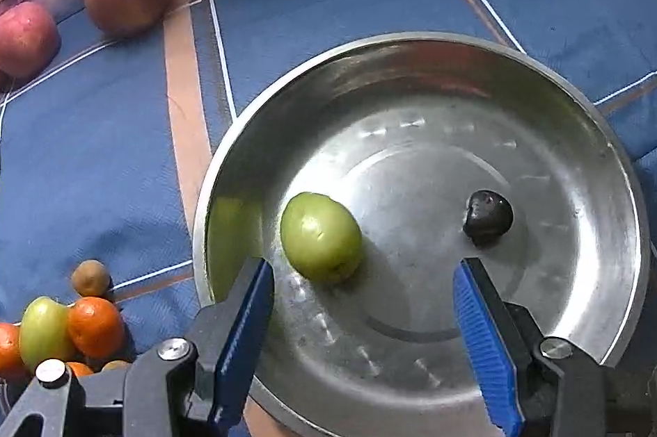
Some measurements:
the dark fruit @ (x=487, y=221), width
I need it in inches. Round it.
1 in
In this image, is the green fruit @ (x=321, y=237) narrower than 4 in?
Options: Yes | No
Yes
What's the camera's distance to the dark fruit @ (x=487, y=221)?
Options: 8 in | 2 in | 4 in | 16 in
8 in
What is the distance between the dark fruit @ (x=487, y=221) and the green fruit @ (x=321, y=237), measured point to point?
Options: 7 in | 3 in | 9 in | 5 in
3 in
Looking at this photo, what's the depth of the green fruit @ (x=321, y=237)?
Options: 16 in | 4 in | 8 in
8 in
